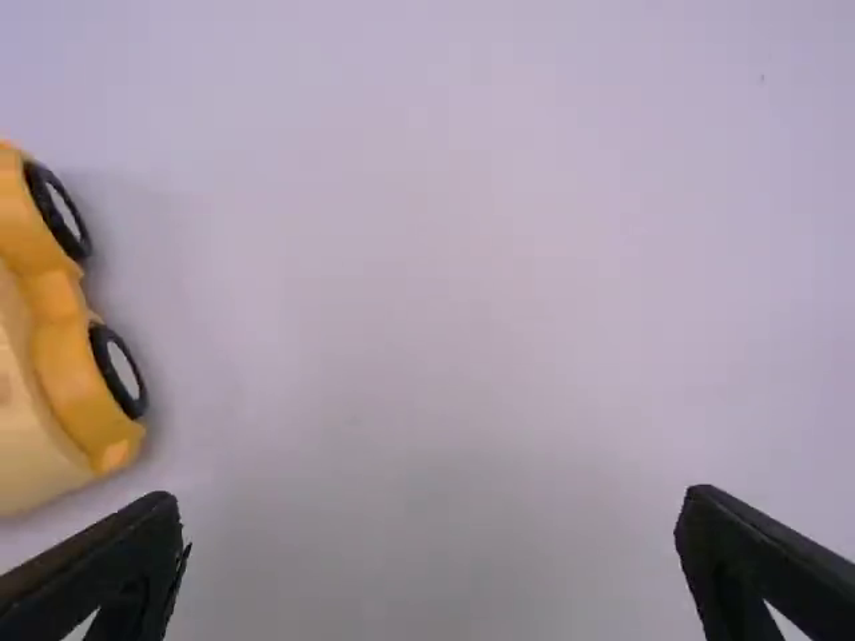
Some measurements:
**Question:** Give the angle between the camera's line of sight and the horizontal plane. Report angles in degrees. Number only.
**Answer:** 72

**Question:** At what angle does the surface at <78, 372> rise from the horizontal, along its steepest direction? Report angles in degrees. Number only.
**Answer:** 26

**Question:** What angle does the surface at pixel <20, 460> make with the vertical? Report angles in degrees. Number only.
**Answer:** 43

